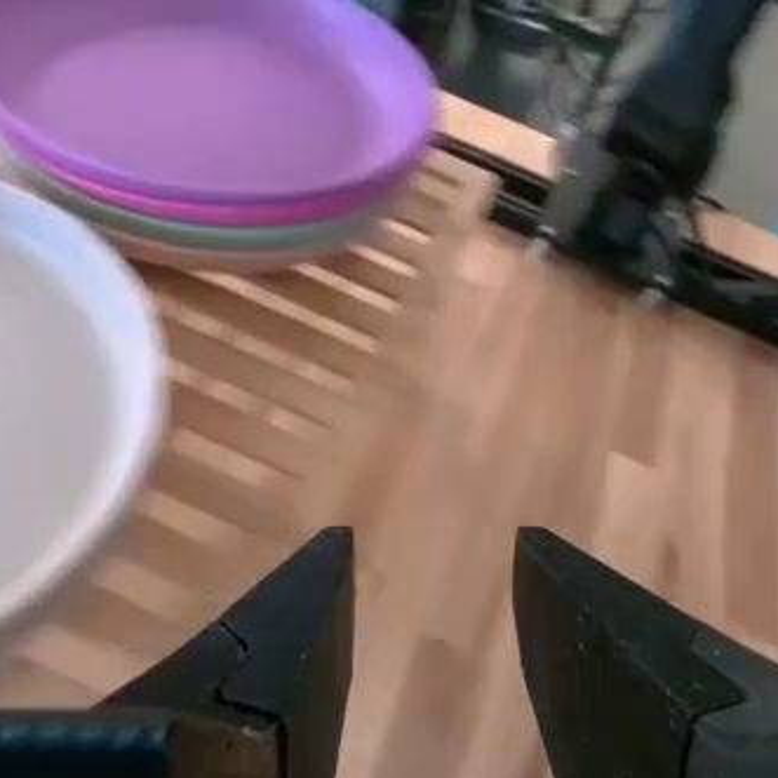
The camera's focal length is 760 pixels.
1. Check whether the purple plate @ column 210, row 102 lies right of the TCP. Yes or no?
no
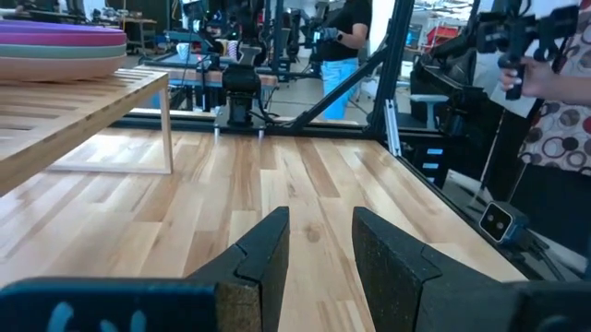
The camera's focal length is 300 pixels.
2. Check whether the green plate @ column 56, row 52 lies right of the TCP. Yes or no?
no
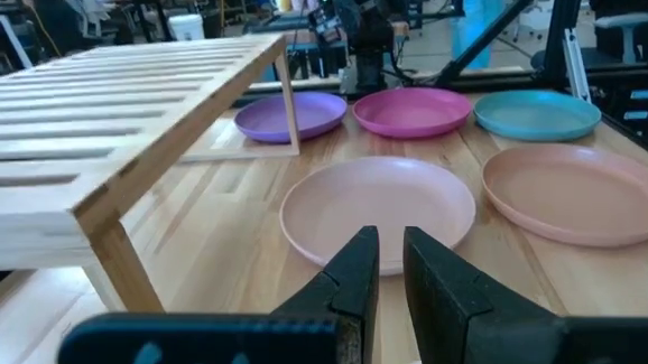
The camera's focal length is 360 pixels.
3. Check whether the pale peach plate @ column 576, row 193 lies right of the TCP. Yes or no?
yes
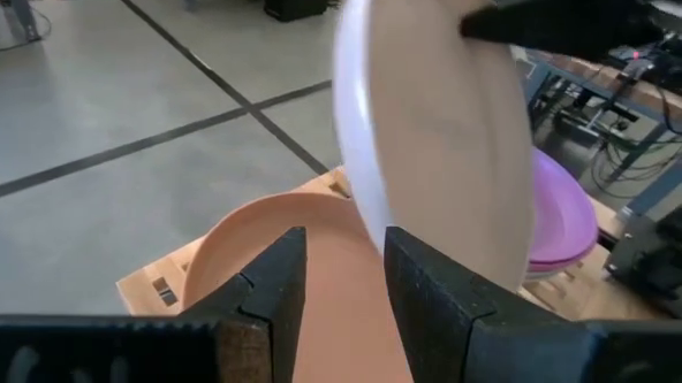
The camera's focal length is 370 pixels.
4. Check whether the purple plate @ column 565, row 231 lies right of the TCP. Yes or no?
yes
